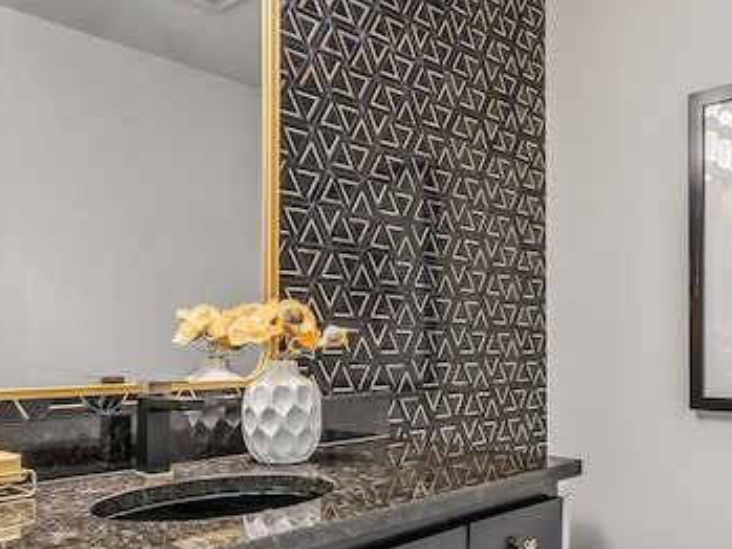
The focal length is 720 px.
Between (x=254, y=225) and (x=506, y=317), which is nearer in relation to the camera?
(x=254, y=225)

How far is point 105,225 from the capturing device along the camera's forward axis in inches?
57.4

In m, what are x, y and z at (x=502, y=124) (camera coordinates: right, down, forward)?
(0.45, -0.48, 2.36)

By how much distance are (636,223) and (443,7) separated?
34.8 inches

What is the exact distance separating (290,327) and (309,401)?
6.2 inches

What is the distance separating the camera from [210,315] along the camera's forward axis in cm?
150

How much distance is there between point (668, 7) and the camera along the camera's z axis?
224cm

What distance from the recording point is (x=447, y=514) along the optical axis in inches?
43.5

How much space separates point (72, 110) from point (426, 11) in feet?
3.65

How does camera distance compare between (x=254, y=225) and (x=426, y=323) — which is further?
(x=426, y=323)

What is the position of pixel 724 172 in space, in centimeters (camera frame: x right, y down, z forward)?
(104, -29, 203)

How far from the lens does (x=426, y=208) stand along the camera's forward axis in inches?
82.0

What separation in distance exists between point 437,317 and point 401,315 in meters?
0.14

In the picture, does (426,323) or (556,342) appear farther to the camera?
(556,342)

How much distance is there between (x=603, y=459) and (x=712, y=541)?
0.41 metres

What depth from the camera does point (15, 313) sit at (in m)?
1.32

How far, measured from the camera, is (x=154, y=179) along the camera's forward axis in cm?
155

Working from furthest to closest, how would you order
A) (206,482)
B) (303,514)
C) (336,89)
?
1. (336,89)
2. (206,482)
3. (303,514)

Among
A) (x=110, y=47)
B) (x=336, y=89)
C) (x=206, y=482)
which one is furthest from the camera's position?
(x=336, y=89)

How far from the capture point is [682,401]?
6.82ft

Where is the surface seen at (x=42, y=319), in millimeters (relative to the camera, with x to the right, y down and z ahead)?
(-582, 88, 1351)

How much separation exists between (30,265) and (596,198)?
173 cm

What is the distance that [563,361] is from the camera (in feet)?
7.86
